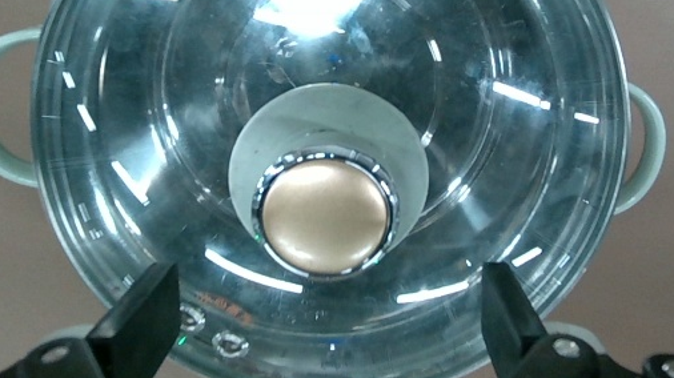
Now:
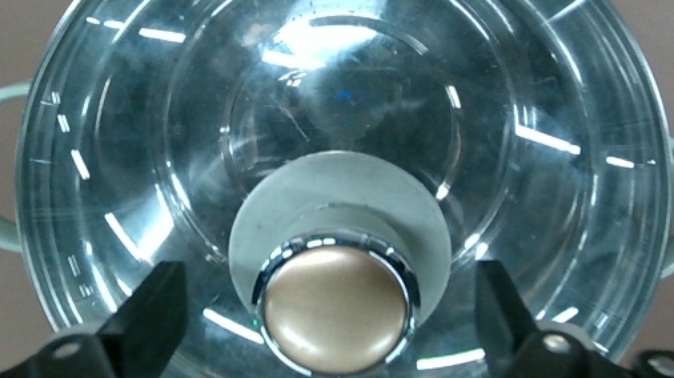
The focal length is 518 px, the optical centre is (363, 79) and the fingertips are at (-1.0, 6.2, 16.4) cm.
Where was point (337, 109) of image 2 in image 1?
[326, 63]
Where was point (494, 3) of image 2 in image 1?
out of view
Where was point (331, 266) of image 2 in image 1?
[321, 178]
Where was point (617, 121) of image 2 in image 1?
[585, 80]
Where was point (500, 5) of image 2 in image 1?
out of view
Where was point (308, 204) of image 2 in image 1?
[300, 130]
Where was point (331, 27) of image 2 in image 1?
out of view
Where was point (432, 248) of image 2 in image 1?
[410, 171]
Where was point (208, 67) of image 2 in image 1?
[203, 22]
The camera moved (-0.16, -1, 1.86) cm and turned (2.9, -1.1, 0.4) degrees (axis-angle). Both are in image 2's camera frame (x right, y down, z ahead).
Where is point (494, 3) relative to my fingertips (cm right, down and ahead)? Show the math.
Match in image 1: out of view, so can't triangulate
Estimated depth: about 19.0 cm
Right of the camera = (x - centre x) * depth / focal length = (494 - 363) * 19.0 / 518 = 4.8 cm
Down from the camera = (y - centre y) * depth / focal length = (3 - 79) * 19.0 / 518 = -2.8 cm
From the fingertips = (right, down, depth) - fingertips = (4.8, -2.8, 19.0) - (-1.0, 6.2, 16.4) = (5.8, -9.0, 2.6) cm
Between the fingers? no
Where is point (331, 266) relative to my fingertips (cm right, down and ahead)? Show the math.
Match in image 1: (321, 178)
Lens distortion: small
Corrected for the turn = (321, 178) rotated by (-2.9, 1.1, -0.4) degrees = (331, 206)
Parallax in y = 206 - 266 = -60 px
Pixels from centre = 206 - 79 = 127 px
Depth = (focal length * move down - pixels from centre * move ahead) / parallax = (518 * (-1) - 127 * 1.86) / (-60) = (-518 - 236.22) / (-60) = -754.22 / (-60) = 12.6 cm
Right of the camera = (x - centre x) * depth / focal length = (331 - 363) * 12.6 / 518 = -0.8 cm
Down from the camera = (y - centre y) * depth / focal length = (266 - 79) * 12.6 / 518 = 4.5 cm
From the fingertips = (right, down, depth) - fingertips = (-0.8, 4.5, 12.6) - (-1.0, 6.2, 16.4) = (0.2, -1.7, -3.8) cm
Between the fingers? no
